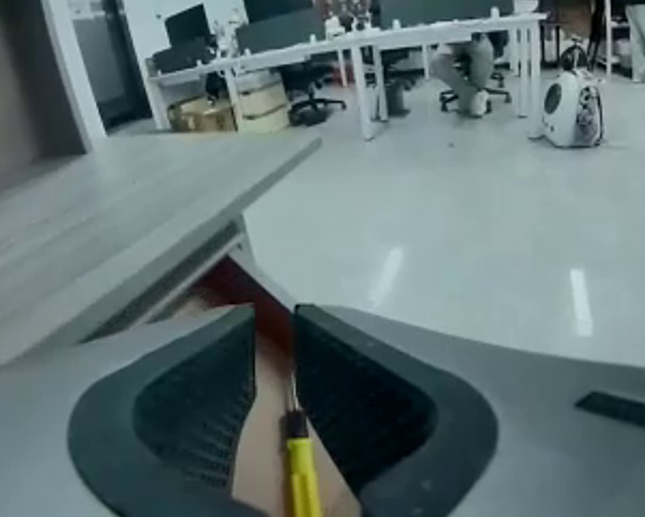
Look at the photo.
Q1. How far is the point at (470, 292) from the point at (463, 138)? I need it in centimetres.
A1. 145.7

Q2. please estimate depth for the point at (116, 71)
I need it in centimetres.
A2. 264.6

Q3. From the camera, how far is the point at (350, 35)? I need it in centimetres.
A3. 186.7

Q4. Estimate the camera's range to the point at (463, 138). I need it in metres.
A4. 2.121

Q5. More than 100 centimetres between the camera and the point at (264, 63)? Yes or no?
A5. yes

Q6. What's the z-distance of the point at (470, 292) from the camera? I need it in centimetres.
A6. 112.0

